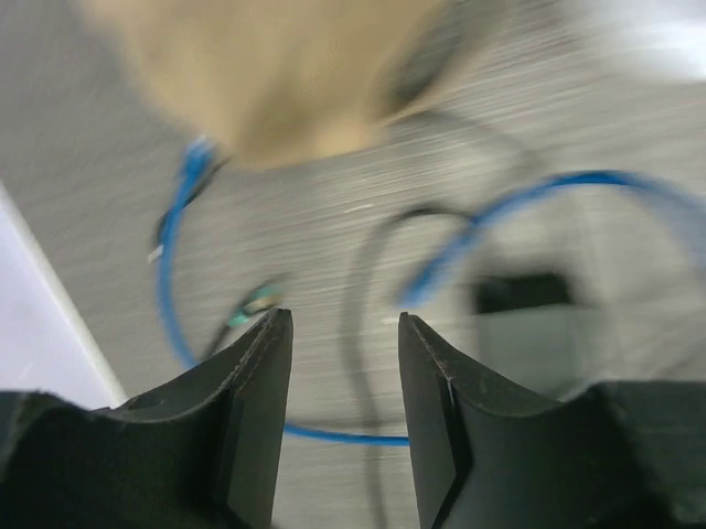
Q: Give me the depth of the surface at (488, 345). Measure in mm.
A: 241 mm
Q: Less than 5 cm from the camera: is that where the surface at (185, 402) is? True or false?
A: False
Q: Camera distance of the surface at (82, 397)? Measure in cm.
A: 37.5 cm
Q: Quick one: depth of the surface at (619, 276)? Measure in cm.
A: 24.3 cm
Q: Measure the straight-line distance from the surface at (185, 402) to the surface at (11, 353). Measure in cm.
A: 38.3 cm
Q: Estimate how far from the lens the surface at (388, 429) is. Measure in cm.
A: 32.1 cm
